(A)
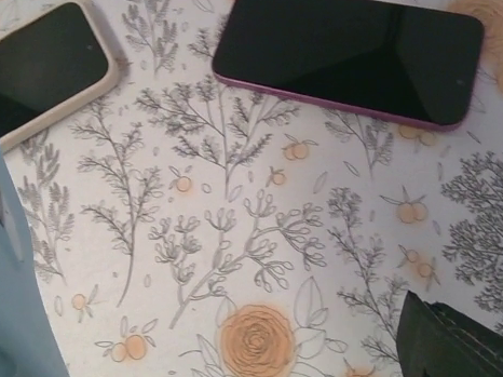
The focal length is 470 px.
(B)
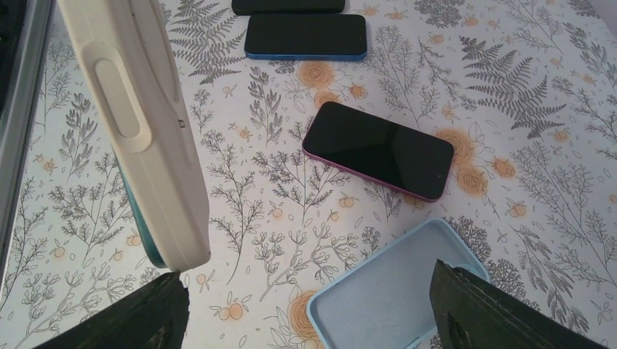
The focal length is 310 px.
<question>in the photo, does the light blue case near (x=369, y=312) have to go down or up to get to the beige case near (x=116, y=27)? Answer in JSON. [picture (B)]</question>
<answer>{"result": "up"}</answer>
